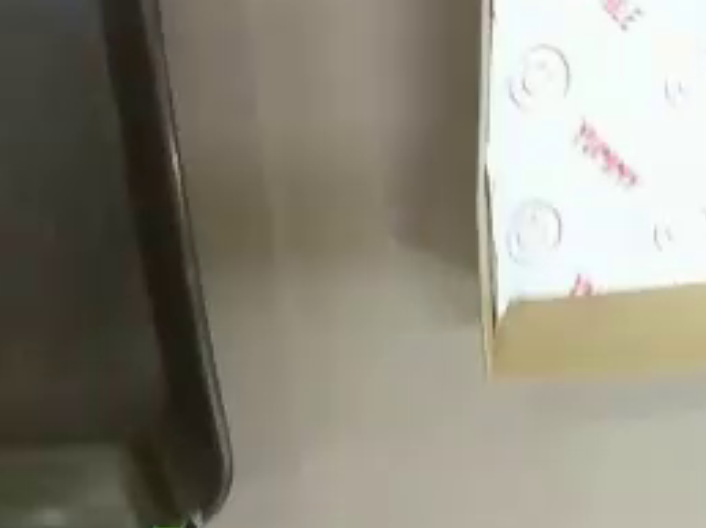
[request] Camera distance of the spot at x=143, y=419?
[reply] Somewhere near 11.2in.
[request] Tell me the distance from the viewpoint to the spot at x=69, y=1.
[reply] Looks like 9.2in.
[request] What's the camera's distance to the spot at x=214, y=332?
[reply] The spot at x=214, y=332 sits about 10.9in away.
[request] The spot at x=545, y=140: more than 5.8in from the lens or not? Write 1 for yes and 0 for no.
[reply] 1
[request] I'd like the distance from the camera to the spot at x=493, y=337.
[reply] That's 10.0in.
[request] What's the range from the camera to the spot at x=223, y=212?
[reply] That's 10.3in.
